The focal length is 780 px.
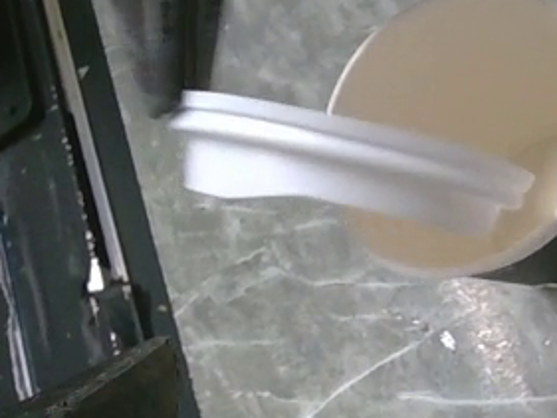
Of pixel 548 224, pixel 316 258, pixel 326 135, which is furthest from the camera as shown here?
pixel 316 258

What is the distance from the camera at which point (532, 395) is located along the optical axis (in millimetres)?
294

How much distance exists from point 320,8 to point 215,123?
253 millimetres

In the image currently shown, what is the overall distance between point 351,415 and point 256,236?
0.336 ft

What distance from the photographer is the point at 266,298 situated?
1.251 feet

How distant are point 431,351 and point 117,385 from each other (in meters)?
0.220

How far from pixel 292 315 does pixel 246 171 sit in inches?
8.29

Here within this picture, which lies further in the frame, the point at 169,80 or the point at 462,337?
the point at 462,337

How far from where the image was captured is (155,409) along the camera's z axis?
0.140 meters

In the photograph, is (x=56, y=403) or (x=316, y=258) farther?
(x=316, y=258)

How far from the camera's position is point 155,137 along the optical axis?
449 mm

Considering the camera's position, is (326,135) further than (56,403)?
Yes

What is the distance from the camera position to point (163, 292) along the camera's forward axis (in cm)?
42.2

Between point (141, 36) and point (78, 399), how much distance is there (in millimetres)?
87

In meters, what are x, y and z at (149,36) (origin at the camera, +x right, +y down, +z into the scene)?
(-0.026, -0.035, 0.172)

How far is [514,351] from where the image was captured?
0.303 metres

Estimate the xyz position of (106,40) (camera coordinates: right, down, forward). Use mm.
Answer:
(-98, -98, 493)

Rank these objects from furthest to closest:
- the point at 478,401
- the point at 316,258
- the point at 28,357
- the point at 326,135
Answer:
the point at 28,357
the point at 316,258
the point at 478,401
the point at 326,135

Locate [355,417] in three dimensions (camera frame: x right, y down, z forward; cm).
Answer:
(3.4, 9.2, 33.8)

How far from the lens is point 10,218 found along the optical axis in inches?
19.52

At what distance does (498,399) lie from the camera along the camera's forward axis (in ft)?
0.993

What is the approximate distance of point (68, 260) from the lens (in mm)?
463

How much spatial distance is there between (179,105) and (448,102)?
0.300ft
